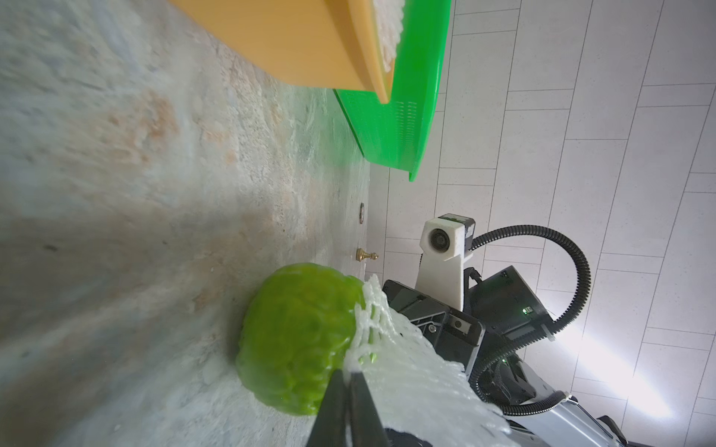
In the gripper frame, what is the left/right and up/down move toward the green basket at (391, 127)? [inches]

1.9 in to the right, then 2.4 in up

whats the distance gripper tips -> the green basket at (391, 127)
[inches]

around 9.9 in

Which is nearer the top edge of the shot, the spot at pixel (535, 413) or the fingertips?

the fingertips

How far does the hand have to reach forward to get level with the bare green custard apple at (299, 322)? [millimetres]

around 19 mm

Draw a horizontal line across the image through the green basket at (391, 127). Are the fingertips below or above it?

below

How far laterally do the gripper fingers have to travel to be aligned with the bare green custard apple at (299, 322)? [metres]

0.021 m to the left

